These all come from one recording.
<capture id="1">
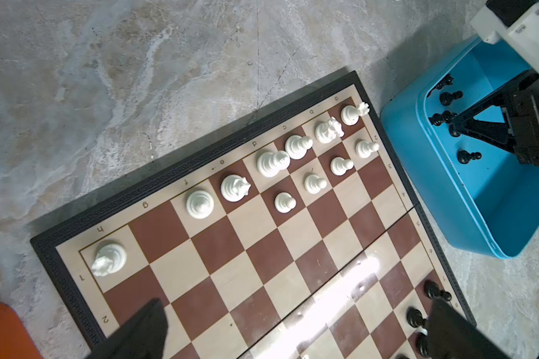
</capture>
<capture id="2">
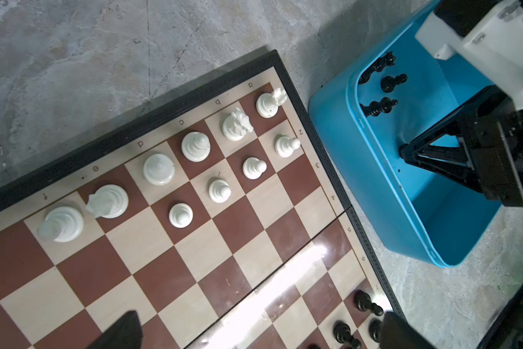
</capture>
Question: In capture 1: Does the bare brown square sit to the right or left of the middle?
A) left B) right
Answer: A) left

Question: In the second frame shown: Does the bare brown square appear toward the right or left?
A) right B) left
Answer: B) left

